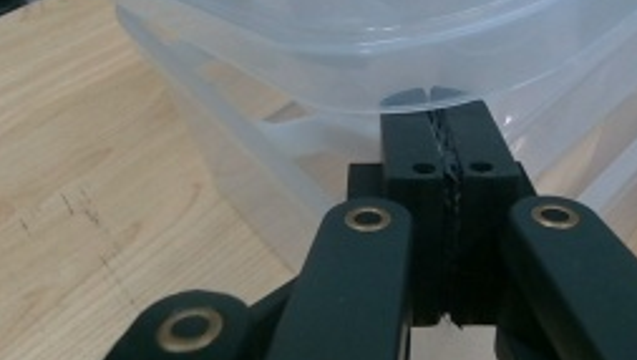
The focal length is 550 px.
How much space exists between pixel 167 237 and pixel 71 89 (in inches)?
5.54

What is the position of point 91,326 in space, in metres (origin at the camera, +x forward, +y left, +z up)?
(0.243, 0.092, -0.060)

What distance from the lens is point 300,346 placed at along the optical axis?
0.191ft

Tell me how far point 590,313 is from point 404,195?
1.40 inches

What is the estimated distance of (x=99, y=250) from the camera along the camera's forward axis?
0.879ft

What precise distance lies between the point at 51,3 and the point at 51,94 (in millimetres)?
109

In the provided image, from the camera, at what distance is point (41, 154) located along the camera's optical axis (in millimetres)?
316

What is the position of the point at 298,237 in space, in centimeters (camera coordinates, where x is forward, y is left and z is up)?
(23.0, 0.7, -2.3)

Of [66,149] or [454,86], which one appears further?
[66,149]

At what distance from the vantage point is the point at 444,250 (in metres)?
0.090

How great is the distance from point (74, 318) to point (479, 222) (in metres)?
0.211

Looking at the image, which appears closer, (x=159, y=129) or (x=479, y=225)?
(x=479, y=225)

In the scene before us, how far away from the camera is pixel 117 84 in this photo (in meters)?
0.347

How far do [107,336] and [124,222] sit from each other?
57mm

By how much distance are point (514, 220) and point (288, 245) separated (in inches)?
6.61

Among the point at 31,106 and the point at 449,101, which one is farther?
the point at 31,106

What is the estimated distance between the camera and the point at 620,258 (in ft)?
0.216

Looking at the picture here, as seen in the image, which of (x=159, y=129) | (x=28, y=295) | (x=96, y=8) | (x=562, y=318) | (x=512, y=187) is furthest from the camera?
(x=96, y=8)

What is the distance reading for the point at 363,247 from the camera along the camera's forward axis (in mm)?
74

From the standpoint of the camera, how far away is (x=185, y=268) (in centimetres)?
25.4

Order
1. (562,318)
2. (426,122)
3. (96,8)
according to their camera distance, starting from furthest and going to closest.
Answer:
(96,8), (426,122), (562,318)

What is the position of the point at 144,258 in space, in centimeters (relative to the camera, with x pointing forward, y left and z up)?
(26.1, 7.7, -3.5)

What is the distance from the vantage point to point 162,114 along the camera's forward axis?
32.3cm
